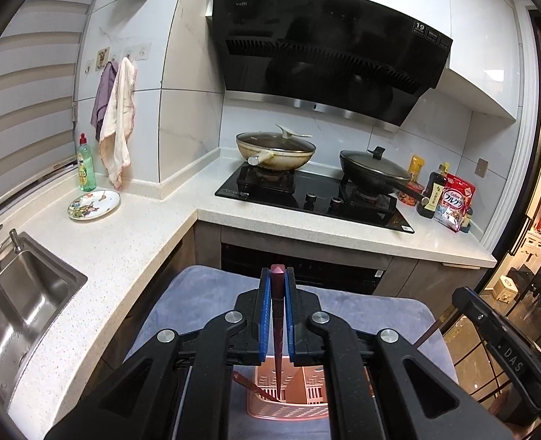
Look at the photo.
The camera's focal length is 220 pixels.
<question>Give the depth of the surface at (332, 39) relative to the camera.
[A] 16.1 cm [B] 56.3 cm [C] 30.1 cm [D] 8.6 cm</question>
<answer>B</answer>
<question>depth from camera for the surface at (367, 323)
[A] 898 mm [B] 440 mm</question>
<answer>B</answer>
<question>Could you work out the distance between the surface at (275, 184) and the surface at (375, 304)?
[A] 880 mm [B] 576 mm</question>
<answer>B</answer>
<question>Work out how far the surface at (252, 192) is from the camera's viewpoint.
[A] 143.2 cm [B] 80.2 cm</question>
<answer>B</answer>
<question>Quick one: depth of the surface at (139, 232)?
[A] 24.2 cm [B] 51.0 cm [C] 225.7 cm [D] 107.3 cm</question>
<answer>B</answer>
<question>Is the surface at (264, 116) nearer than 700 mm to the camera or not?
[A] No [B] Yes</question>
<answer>A</answer>
